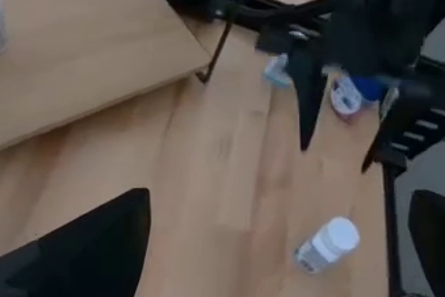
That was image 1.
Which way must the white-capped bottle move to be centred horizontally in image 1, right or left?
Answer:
Left
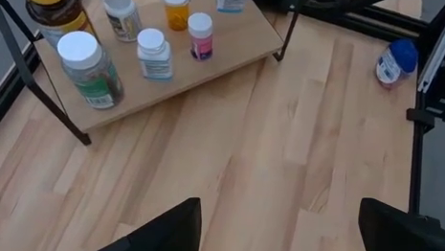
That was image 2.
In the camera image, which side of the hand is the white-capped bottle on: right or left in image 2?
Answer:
Left
